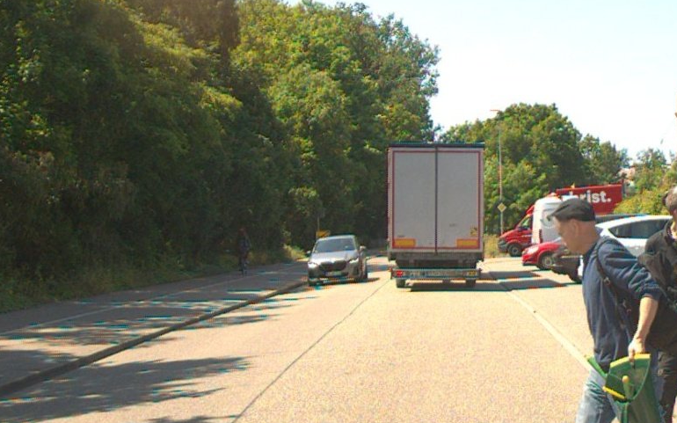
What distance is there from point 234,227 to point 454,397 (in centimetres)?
5757

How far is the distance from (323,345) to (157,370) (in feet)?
9.51

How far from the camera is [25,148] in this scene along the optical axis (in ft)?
120

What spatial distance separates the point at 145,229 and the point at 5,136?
44.6 ft

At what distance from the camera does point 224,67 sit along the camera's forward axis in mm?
71740

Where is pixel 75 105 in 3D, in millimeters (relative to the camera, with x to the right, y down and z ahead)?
(-7009, -2678, 38691)

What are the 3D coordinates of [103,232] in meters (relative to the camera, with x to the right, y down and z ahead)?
(-7.35, 0.65, 45.30)

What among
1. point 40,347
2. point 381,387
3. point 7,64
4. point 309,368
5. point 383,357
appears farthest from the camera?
point 7,64

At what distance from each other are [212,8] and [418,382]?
50471 mm

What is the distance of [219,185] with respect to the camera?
2658 inches

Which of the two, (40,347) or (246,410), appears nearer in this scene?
(246,410)

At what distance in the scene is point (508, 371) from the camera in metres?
15.9

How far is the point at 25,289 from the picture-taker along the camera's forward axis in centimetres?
3528

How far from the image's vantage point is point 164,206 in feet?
168

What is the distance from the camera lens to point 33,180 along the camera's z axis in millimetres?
34048

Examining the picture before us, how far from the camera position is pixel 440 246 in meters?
37.2

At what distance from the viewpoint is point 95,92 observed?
130ft

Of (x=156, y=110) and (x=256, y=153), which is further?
(x=256, y=153)

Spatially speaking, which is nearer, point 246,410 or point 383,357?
point 246,410

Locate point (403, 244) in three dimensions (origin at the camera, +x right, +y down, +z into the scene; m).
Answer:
(1.71, 0.83, 37.28)

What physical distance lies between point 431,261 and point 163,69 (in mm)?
16412

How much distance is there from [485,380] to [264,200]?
53.6 m

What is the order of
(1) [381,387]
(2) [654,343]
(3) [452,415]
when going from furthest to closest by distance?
(1) [381,387] → (3) [452,415] → (2) [654,343]
